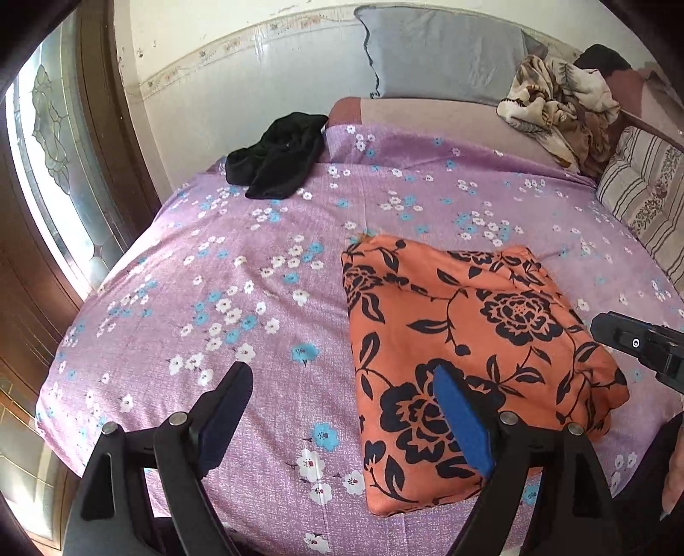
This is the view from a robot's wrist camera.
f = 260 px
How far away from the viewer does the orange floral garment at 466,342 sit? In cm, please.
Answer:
18.6 centimetres
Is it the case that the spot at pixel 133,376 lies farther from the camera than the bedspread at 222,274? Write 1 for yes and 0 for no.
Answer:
0
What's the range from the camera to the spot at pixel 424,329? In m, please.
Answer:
0.198 metres
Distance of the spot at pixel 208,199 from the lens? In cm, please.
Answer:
64.0 centimetres
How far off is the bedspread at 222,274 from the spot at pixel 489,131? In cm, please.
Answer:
72.8 centimetres
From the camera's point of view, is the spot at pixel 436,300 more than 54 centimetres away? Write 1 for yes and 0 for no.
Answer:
0
